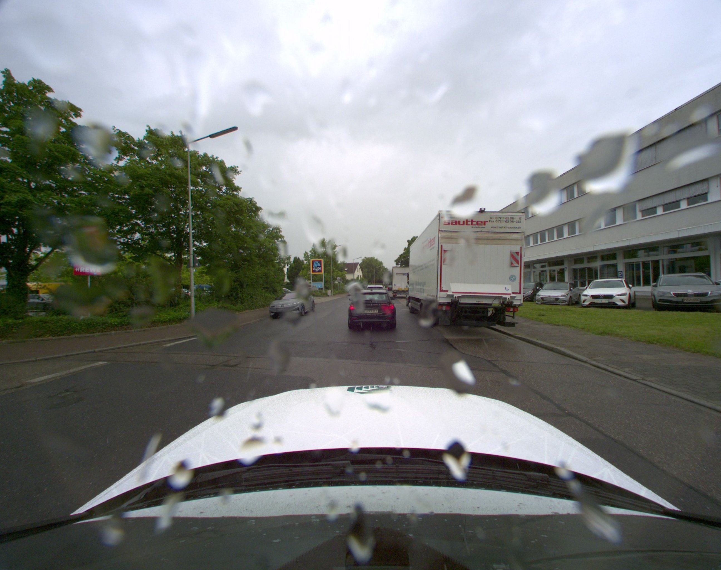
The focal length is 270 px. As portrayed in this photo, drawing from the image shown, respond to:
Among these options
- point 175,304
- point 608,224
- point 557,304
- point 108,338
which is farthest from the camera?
point 608,224

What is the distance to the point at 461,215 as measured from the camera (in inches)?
322

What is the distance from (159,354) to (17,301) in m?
10.2

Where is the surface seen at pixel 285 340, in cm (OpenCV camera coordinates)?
(-239, 167, 803)

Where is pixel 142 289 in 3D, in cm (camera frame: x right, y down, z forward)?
(-988, 25, 1195)

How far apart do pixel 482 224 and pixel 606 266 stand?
2407cm

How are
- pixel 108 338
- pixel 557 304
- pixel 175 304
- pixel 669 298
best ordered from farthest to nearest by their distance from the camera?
pixel 557 304, pixel 175 304, pixel 669 298, pixel 108 338

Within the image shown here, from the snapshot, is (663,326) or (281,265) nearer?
(663,326)

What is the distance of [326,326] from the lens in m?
10.4

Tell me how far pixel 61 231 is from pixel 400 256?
5735cm

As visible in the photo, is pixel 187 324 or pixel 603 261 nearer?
pixel 187 324

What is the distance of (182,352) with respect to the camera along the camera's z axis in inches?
263

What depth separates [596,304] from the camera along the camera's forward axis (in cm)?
1285

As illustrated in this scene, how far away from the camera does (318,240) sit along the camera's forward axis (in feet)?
188

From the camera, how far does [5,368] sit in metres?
5.85

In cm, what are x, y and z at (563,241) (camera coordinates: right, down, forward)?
(2087, -438, 2851)

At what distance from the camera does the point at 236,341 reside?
26.5 ft

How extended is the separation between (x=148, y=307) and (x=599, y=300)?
21.0 meters

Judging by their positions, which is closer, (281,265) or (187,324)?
(187,324)

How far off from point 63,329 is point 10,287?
4.86m

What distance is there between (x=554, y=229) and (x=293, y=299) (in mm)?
31043

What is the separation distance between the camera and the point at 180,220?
12953 millimetres

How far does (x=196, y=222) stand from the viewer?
13.5 m
